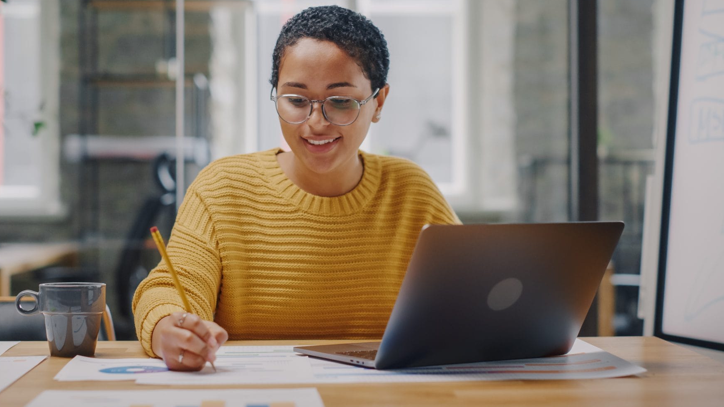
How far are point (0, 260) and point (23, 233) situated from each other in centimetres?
39

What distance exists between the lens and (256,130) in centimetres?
333

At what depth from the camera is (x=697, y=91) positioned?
1540 mm

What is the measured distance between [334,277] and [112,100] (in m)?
2.08

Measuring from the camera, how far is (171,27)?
308 cm

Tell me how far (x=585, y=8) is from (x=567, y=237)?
1.44 meters

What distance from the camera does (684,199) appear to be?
1550 millimetres

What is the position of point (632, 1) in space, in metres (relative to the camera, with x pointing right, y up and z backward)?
(1.41, 1.05, -3.91)

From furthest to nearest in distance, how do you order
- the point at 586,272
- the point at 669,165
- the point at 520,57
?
the point at 520,57 → the point at 669,165 → the point at 586,272

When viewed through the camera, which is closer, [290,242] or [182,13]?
[290,242]

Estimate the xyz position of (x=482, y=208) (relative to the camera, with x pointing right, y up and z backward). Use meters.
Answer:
(0.62, -0.02, -3.83)

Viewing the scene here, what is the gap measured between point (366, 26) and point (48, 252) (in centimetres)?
203

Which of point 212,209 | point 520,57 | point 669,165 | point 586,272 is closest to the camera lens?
point 586,272

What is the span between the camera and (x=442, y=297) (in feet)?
3.01

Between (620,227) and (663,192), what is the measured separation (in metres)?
0.66

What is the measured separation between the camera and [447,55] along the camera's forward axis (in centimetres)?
401

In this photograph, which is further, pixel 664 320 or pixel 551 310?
pixel 664 320

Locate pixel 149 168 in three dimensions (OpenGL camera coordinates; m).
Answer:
(-0.87, 0.15, -3.06)

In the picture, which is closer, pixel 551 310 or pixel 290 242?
pixel 551 310

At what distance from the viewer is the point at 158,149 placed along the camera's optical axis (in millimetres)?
3061

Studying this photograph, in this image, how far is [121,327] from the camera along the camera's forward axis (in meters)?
2.51

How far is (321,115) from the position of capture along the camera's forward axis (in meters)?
1.29

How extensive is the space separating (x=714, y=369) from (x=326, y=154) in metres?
0.69
